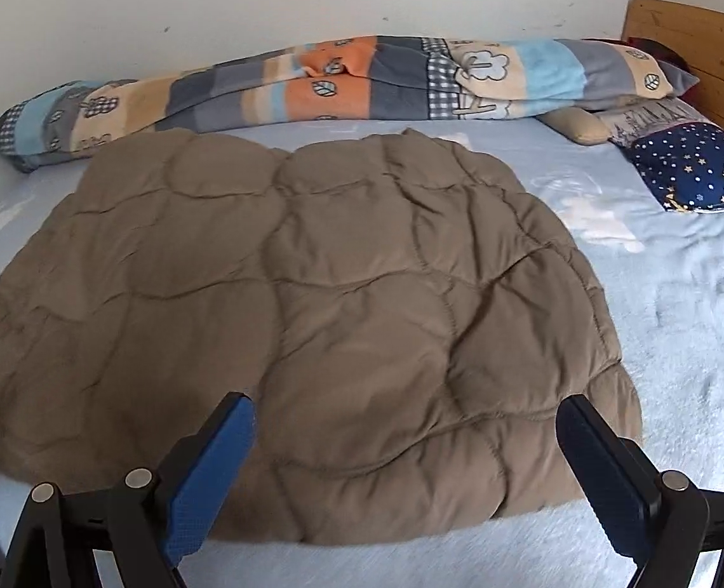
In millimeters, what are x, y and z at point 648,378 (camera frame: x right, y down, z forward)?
(227, 71, 248)

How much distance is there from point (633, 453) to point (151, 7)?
53.76 inches

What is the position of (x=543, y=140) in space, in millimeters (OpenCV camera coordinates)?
(342, -293, 647)

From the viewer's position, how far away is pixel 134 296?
0.210 meters

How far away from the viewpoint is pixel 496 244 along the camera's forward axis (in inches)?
9.92

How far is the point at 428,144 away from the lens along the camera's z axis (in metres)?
0.327

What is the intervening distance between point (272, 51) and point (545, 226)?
3.409ft

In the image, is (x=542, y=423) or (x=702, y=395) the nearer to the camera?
(x=542, y=423)

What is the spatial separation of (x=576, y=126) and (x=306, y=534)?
0.796 m

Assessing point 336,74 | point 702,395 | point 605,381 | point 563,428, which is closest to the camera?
point 563,428

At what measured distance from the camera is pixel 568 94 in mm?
619

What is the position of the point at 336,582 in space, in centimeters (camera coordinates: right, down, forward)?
(-1.8, 16.1, 17.6)

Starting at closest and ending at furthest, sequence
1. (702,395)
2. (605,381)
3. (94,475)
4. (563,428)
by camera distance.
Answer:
1. (563,428)
2. (94,475)
3. (605,381)
4. (702,395)

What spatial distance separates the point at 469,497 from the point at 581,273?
16.0 centimetres

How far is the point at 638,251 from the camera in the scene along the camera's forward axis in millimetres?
375

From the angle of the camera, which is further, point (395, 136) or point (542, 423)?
point (395, 136)

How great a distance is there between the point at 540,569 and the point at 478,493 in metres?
0.082

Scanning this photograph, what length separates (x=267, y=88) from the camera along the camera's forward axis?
0.686 m

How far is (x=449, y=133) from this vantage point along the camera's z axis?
659mm

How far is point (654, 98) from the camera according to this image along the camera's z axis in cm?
57.2

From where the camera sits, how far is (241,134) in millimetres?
706

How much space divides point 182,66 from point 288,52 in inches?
16.02

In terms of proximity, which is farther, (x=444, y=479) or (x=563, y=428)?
(x=444, y=479)
